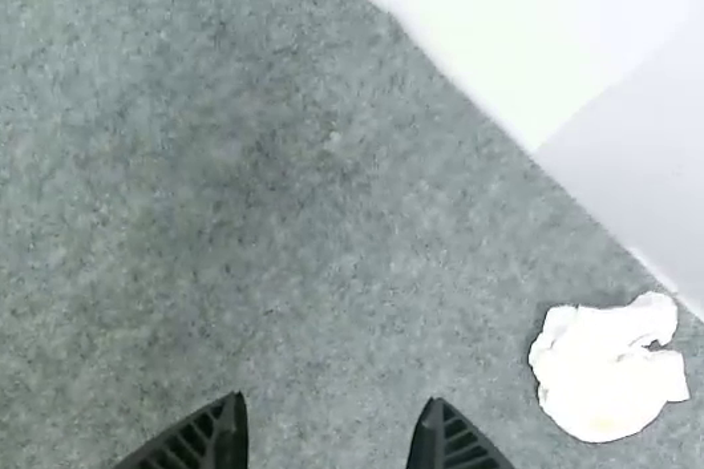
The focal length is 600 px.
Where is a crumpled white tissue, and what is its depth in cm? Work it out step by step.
Location: (607, 366)
Opposite edges: (537, 380), (683, 358)
Size in the image = √((683 - 537)² + (380 - 358)²) = 148 px
Actual size ≈ 7.4 cm
Depth = focal length × actual size / size in the image = 600 × 7.4 / 148 = 30.0 cm
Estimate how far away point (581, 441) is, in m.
0.298
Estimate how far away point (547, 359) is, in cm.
29.4
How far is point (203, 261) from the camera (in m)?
0.285
